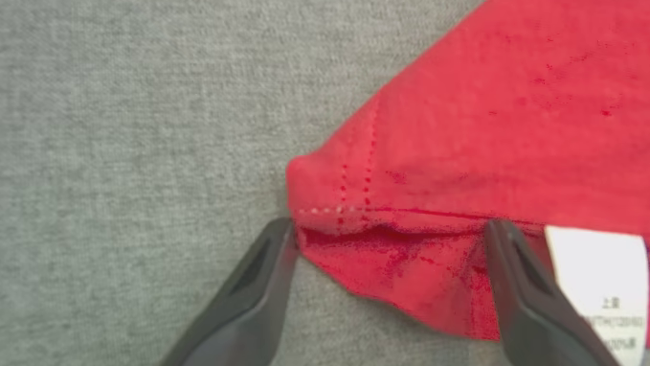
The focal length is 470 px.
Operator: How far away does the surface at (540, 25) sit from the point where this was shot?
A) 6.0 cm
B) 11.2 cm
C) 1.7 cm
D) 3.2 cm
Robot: B
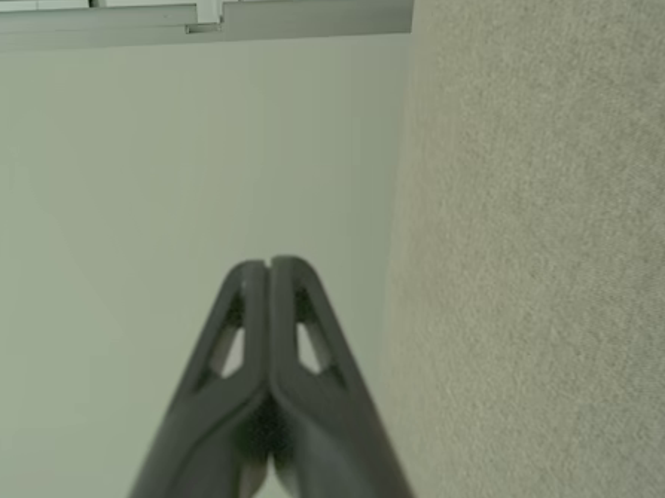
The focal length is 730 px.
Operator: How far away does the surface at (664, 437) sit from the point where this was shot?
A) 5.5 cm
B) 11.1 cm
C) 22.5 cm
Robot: C
